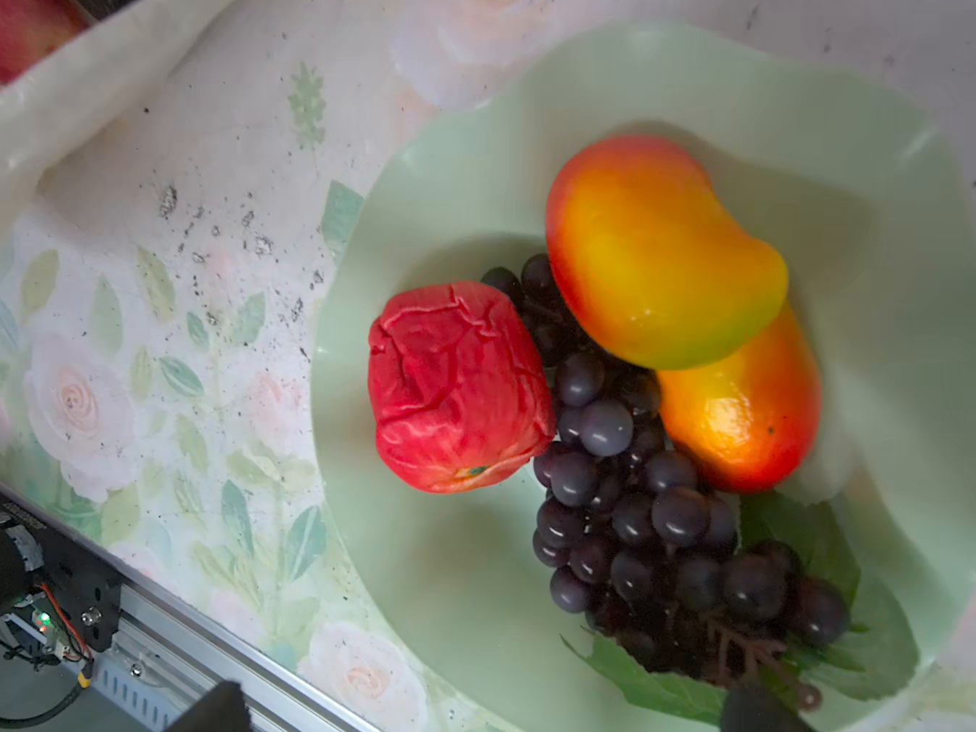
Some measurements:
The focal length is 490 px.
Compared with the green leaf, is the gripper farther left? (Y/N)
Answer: Y.
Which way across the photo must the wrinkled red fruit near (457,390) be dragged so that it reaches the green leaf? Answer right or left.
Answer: Right.
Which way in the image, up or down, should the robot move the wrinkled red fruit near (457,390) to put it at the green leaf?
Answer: Down.
